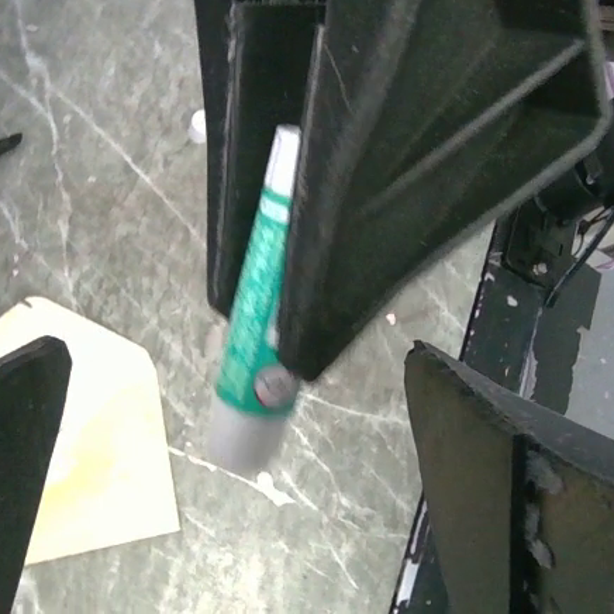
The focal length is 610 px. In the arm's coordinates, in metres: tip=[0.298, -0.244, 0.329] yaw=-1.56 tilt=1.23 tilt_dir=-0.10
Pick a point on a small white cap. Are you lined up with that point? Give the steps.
Small white cap: pixel (247, 434)
Going straight down, the gripper lands at: (235, 351)
Offset right in the image: about 0.000 m
Offset up in the image: about -0.020 m
Image right, in the arm's axes = (cos(yaw), sin(yaw)) = (cos(-1.56), sin(-1.56)) = (0.011, -1.000)
Image up, in the arm's axes = (-sin(yaw), cos(yaw)) = (1.000, 0.011)
Move = offset right * image right + offset up * image up = 0.000 * (0.011, -1.000) + (-0.020) * (1.000, 0.011) = (-0.020, 0.000) m
Target = tip + move = (0.298, -0.244) + (-0.020, 0.000) = (0.278, -0.244) m
Length of the move = sqrt((-0.020)^2 + 0.000^2) = 0.02000 m
Lined up (within 0.02 m)? 0.02000 >= 0.02, so no
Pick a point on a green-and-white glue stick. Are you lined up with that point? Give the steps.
Green-and-white glue stick: pixel (255, 382)
Going straight down, the gripper lands at: (235, 351)
Offset right in the image: about -0.001 m
Offset up in the image: about -0.010 m
Image right, in the arm's axes = (cos(yaw), sin(yaw)) = (cos(-1.56), sin(-1.56)) = (0.011, -1.000)
Image up, in the arm's axes = (-sin(yaw), cos(yaw)) = (1.000, 0.011)
Move = offset right * image right + offset up * image up = -0.001 * (0.011, -1.000) + (-0.010) * (1.000, 0.011) = (-0.010, 0.001) m
Target = tip + move = (0.298, -0.244) + (-0.010, 0.001) = (0.288, -0.243) m
Length of the move = sqrt((-0.010)^2 + 0.001^2) = 0.010 m
Lined up (within 0.02 m)? 0.010 < 0.02, so yes
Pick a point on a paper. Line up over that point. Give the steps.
Paper: pixel (106, 507)
Going straight down, the gripper lands at: (235, 351)
Offset right in the image: about -0.011 m
Offset up in the image: about -0.047 m
Image right, in the arm's axes = (cos(yaw), sin(yaw)) = (cos(-1.56), sin(-1.56)) = (0.011, -1.000)
Image up, in the arm's axes = (-sin(yaw), cos(yaw)) = (1.000, 0.011)
Move = offset right * image right + offset up * image up = -0.011 * (0.011, -1.000) + (-0.047) * (1.000, 0.011) = (-0.047, 0.010) m
Target = tip + move = (0.298, -0.244) + (-0.047, 0.010) = (0.251, -0.234) m
Length of the move = sqrt((-0.047)^2 + 0.010^2) = 0.048 m
Lined up before the move (within 0.02 m)? 0.048 >= 0.02, so no
